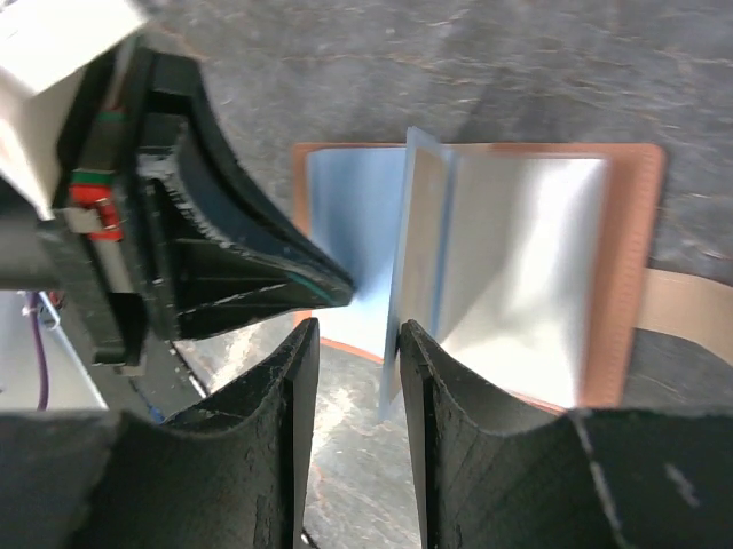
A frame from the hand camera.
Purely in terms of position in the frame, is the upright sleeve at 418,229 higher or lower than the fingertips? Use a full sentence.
In the frame, the upright sleeve at 418,229 appears higher than the fingertips.

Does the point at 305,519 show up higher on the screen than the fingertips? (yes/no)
No.

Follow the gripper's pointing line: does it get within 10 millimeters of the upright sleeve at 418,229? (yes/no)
no

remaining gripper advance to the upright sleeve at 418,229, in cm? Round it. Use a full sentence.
The approach depth from the fingertips to the upright sleeve at 418,229 is about 4 centimeters.

